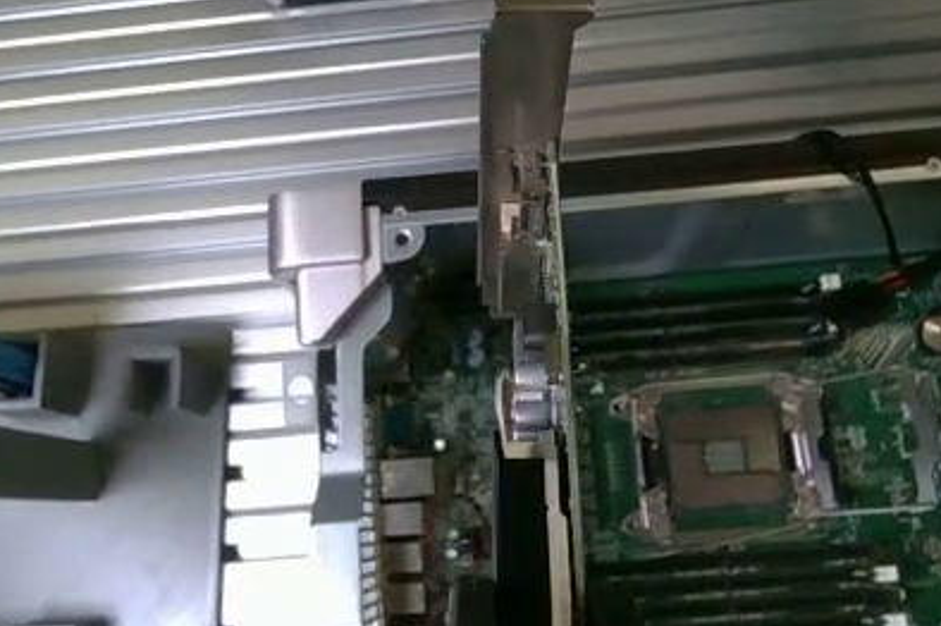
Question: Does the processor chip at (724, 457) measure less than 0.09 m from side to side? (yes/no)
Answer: Yes.

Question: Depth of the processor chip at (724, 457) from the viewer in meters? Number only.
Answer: 0.447

